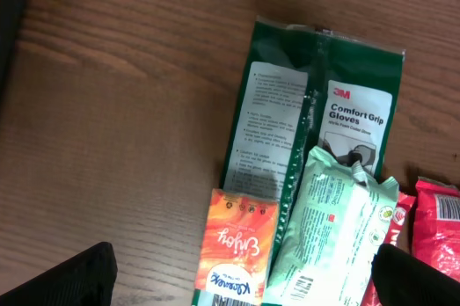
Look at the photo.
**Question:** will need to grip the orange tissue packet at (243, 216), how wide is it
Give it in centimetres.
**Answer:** 4.9 cm

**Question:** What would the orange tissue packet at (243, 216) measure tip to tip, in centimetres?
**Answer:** 7.4 cm

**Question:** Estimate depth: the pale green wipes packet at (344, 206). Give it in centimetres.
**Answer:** 21.5 cm

